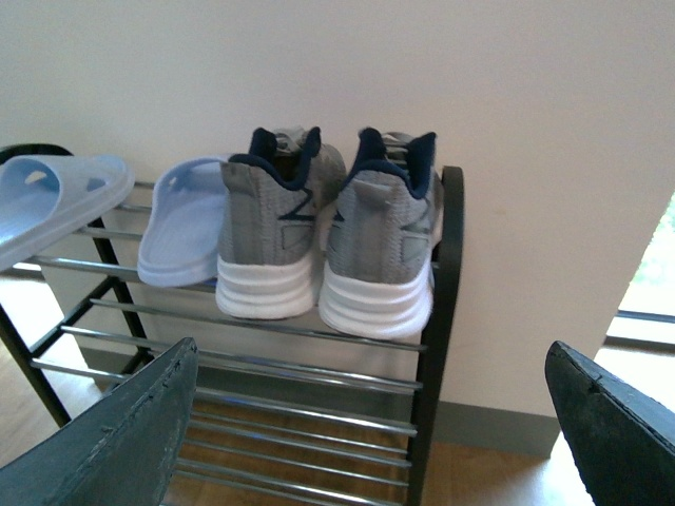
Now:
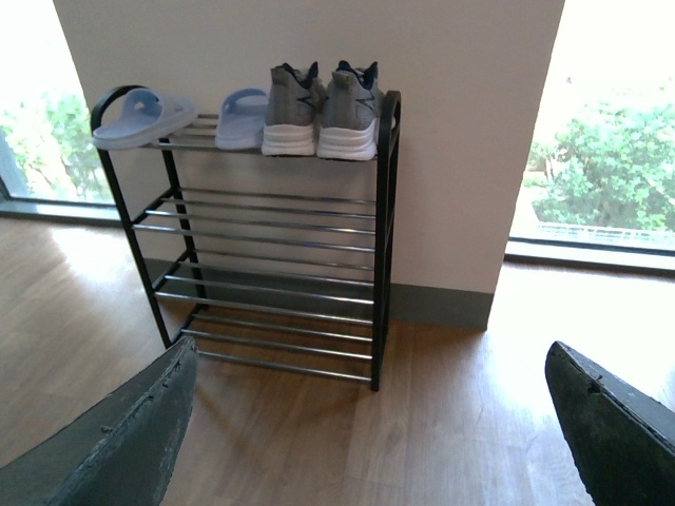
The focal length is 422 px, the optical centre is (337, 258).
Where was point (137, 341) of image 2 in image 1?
hidden
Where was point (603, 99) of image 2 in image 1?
hidden
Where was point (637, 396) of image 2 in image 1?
on the gripper
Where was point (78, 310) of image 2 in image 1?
hidden
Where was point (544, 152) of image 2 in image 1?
hidden
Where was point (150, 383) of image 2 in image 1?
on the gripper
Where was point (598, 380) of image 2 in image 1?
on the gripper
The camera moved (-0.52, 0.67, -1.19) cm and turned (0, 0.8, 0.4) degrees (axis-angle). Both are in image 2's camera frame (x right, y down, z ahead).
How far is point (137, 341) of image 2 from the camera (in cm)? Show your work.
In image 1: hidden, so can't triangulate
Depth by eye ≈ 107.2 cm
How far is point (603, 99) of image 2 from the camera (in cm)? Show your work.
In image 1: hidden, so can't triangulate
Depth by eye ≈ 104.1 cm
